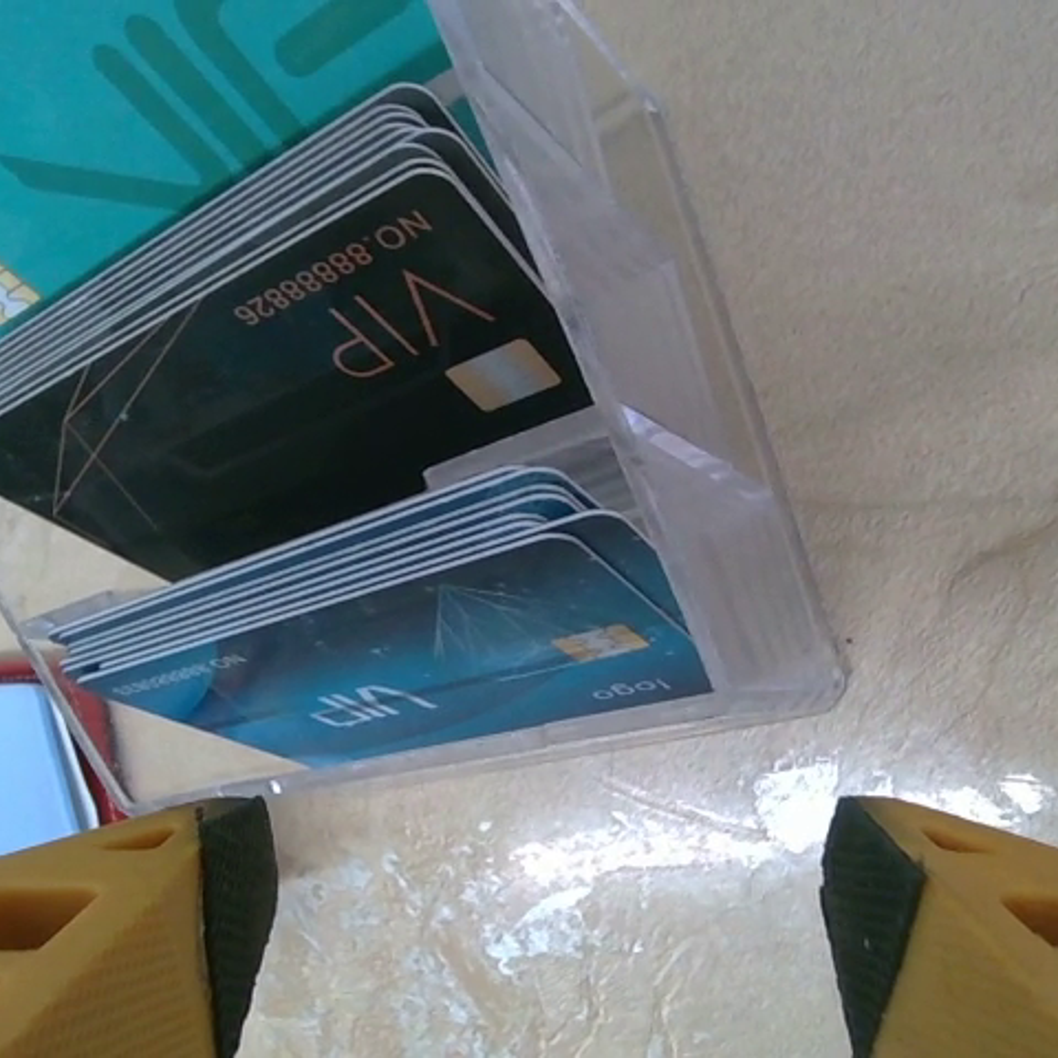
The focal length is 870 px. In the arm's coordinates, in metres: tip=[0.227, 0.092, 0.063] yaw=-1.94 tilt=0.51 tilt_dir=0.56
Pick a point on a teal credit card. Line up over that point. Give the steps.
Teal credit card: pixel (25, 137)
Spot straight below the gripper: (655, 714)
Error right in the picture ≈ -0.061 m
Error up in the picture ≈ 0.076 m
Picture right, in the arm's axes = (cos(yaw), sin(yaw)) = (cos(-1.94), sin(-1.94)) = (-0.361, -0.933)
Picture up, in the arm's axes = (-sin(yaw), cos(yaw)) = (0.933, -0.361)
Move = error right * picture right + error up * picture up = -0.061 * (-0.361, -0.933) + 0.076 * (0.933, -0.361) = (0.093, 0.029) m
Goal = tip + move = (0.227, 0.092) + (0.093, 0.029) = (0.320, 0.121) m
Distance to move = sqrt(0.093^2 + 0.029^2) = 0.097 m
Lined up before the move (within 0.02 m)? 0.097 >= 0.02, so no
